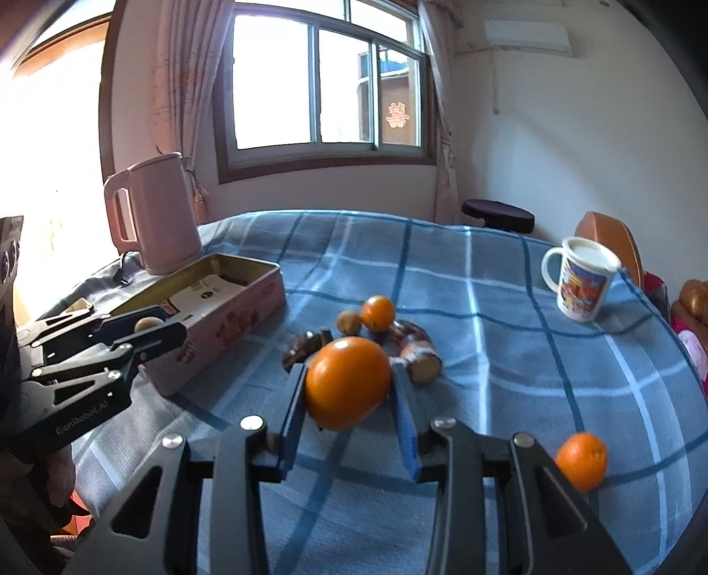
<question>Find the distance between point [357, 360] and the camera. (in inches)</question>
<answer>The camera is 4.0 in from point [357, 360].</answer>
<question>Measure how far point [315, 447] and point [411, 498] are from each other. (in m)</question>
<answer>The distance is about 0.076 m.</answer>
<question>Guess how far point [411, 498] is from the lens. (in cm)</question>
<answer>Its depth is about 13.5 cm.</answer>
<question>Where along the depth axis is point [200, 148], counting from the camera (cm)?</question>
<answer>That's 93.1 cm.</answer>
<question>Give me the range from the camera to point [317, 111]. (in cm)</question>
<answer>Maybe 129.7 cm.</answer>
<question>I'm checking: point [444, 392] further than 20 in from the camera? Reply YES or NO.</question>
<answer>NO</answer>
